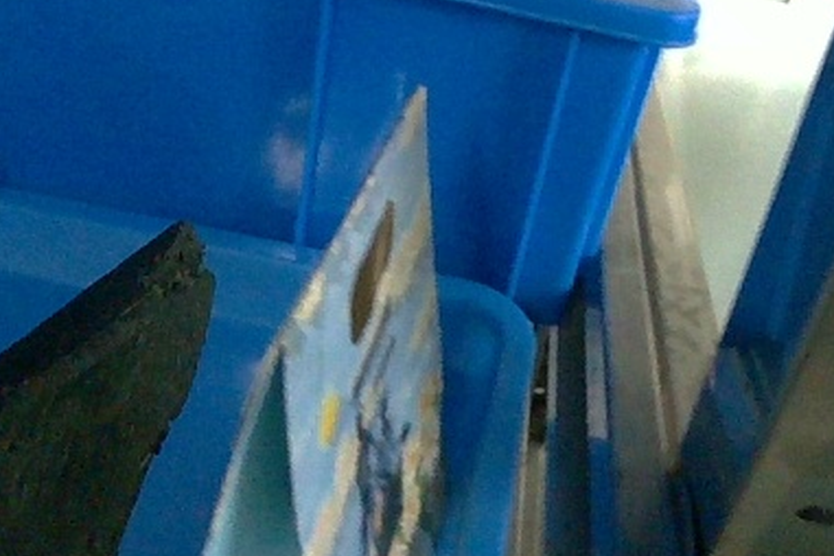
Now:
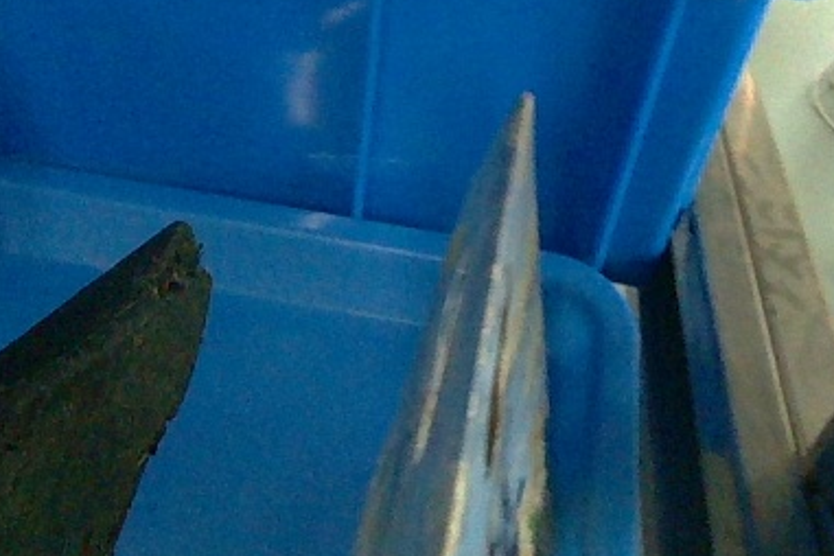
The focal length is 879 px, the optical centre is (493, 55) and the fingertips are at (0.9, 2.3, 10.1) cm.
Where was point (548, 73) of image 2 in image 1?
[470, 118]
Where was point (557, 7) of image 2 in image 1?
[475, 56]
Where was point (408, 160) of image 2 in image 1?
[346, 194]
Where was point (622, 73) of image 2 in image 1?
[530, 116]
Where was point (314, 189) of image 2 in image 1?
[262, 219]
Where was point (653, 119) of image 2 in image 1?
[553, 157]
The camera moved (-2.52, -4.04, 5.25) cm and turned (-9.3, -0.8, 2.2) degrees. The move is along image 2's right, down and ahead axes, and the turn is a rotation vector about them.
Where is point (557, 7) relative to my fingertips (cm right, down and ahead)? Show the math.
Match in image 1: (475, 56)
Lens distortion: small
Corrected for the turn = (475, 56) rotated by (9.3, 0.8, -2.2) degrees = (484, -87)
Parallax in y = -87 - 7 = -94 px
Pixels from centre = -87 - 55 = -142 px
Depth = (focal length * move down - pixels from centre * move ahead) / parallax = (879 * (-4.04) - (-142) * 5.25) / (-94) = (-3551.16 - (-745.5)) / (-94) = -2805.66 / (-94) = 29.8 cm
Right of the camera = (x - centre x) * depth / focal length = (557 - 493) * 29.8 / 879 = 2.2 cm
Down from the camera = (y - centre y) * depth / focal length = (7 - 55) * 29.8 / 879 = -1.6 cm
From the fingertips = (right, down, depth) - fingertips = (2.2, -1.6, 29.8) - (0.9, 2.3, 10.1) = (1.3, -3.9, 19.7) cm
Between the fingers? no
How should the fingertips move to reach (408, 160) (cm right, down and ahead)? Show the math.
Match in image 1: (346, 194)
Lens distortion: small
Corrected for the turn = (346, 194) rotated by (9.3, 0.8, -2.2) degrees = (363, 55)
Parallax in y = 55 - 160 = -105 px
Pixels from centre = 55 - 55 = 0 px
Depth = (focal length * move down - pixels from centre * move ahead) / parallax = (879 * (-4.04) - 0 * 5.25) / (-105) = (-3551.16 - 0) / (-105) = -3551.16 / (-105) = 33.8 cm
Right of the camera = (x - centre x) * depth / focal length = (408 - 493) * 33.8 / 879 = -3.3 cm
Down from the camera = (y - centre y) * depth / focal length = (160 - 55) * 33.8 / 879 = 4.0 cm
From the fingertips = (right, down, depth) - fingertips = (-3.3, 4.0, 33.8) - (0.9, 2.3, 10.1) = (-4.2, 1.7, 23.7) cm
Between the fingers? no
